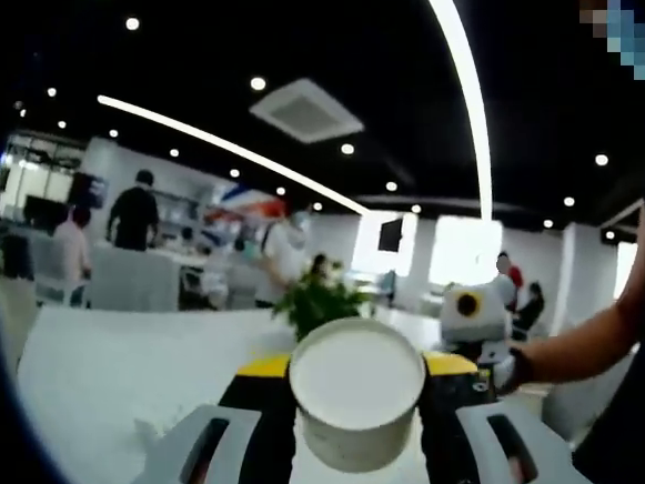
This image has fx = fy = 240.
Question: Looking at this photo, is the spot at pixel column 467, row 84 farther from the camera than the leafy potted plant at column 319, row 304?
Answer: Yes.

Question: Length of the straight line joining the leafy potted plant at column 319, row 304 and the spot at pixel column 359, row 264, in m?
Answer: 5.856 metres.

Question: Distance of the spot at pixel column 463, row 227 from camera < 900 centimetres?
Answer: Yes.

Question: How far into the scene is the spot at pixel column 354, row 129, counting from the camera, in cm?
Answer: 229.9 centimetres.

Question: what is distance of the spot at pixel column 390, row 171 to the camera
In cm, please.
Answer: 426.4 centimetres.

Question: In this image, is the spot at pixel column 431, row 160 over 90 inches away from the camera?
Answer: Yes.

